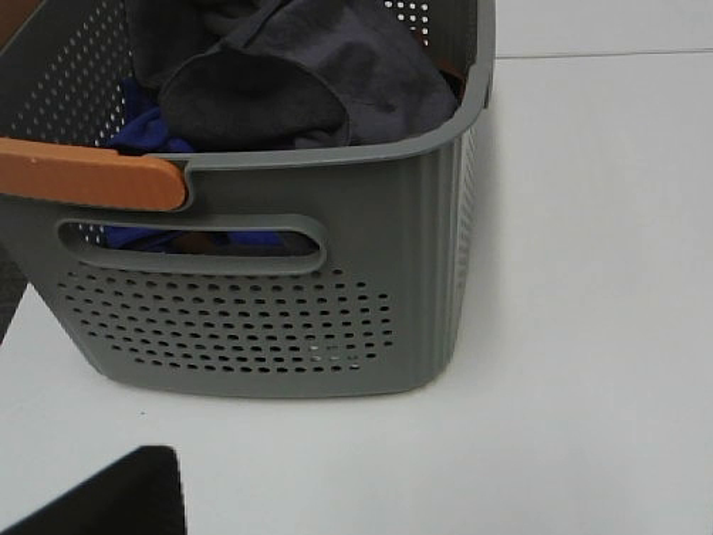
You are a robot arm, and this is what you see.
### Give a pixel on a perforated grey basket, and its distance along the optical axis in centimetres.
(x=283, y=314), 36.3 centimeters

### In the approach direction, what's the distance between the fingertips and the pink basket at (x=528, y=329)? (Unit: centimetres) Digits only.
not in the image

